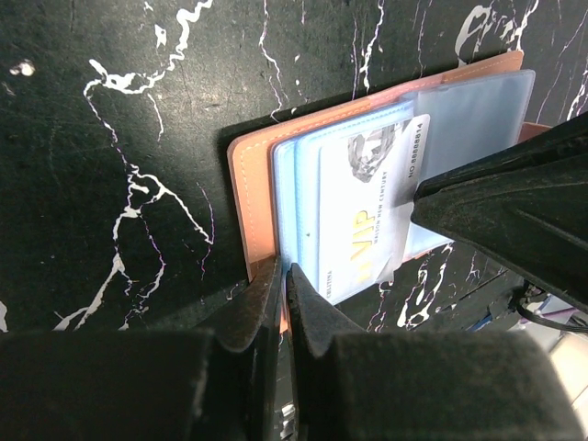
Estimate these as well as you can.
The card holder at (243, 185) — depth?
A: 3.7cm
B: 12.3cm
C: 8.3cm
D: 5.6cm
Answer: B
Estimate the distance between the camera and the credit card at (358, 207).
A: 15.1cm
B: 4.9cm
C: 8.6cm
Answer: A
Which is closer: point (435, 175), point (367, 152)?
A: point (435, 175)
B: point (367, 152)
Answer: B
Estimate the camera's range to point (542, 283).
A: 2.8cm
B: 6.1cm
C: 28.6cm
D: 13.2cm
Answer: D
